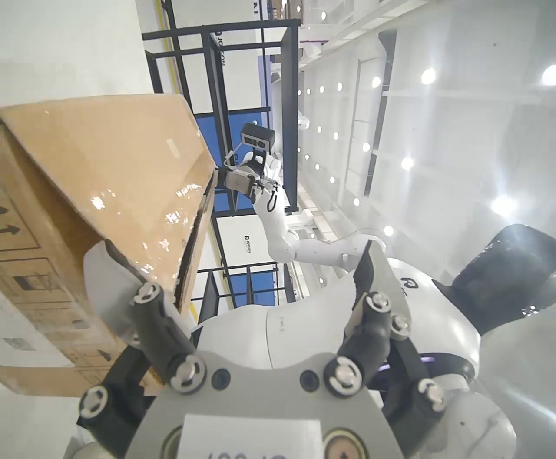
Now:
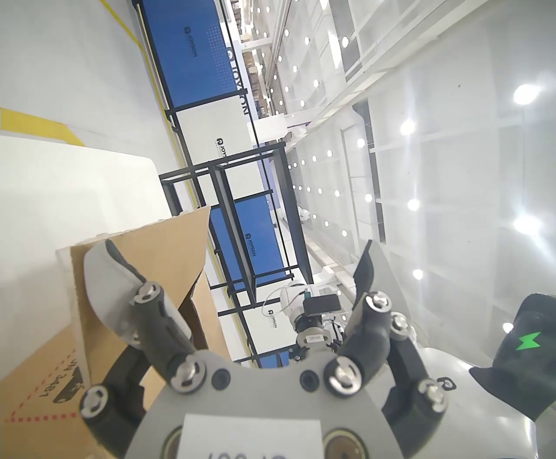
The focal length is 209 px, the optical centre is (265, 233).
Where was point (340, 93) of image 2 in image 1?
[369, 13]
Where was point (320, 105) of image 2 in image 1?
[344, 23]
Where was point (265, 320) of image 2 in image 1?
[240, 245]
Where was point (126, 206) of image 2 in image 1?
[94, 26]
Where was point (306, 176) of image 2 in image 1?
[308, 109]
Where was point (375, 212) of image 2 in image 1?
[368, 164]
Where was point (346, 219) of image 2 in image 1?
[338, 166]
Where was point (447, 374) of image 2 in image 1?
[410, 277]
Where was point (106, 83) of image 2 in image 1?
out of view
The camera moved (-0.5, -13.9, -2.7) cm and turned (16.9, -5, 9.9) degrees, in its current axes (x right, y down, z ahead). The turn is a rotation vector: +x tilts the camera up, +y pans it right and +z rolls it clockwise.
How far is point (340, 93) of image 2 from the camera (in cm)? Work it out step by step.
In image 1: (369, 13)
Lens distortion: too large to triangulate
Depth by eye ≈ 534.4 cm
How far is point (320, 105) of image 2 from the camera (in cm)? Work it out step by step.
In image 1: (344, 23)
Lens distortion: too large to triangulate
Depth by eye ≈ 612.9 cm
